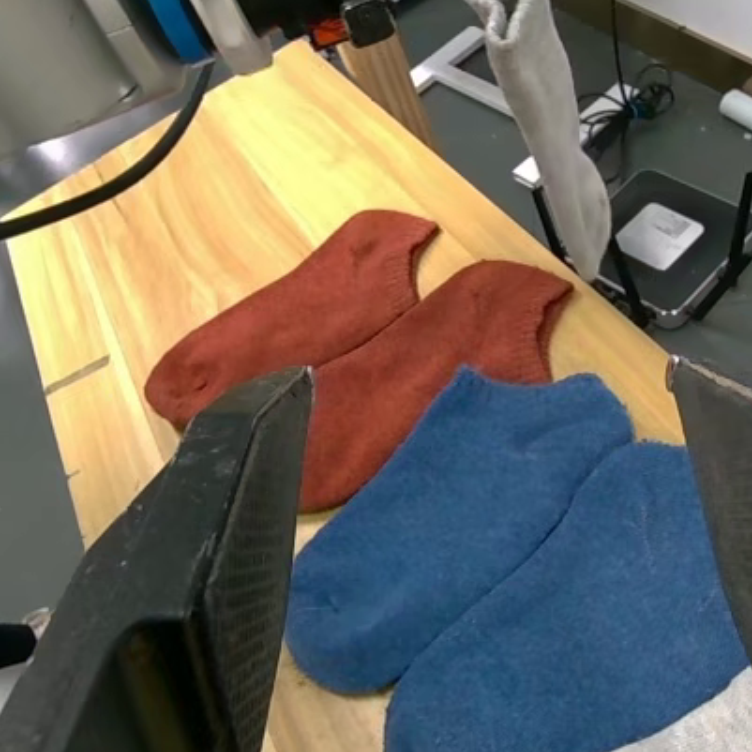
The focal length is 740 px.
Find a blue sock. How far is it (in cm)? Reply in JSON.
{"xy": [466, 499], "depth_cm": 31.9}
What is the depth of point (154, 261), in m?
0.52
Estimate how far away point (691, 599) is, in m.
0.27
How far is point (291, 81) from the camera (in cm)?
61.7
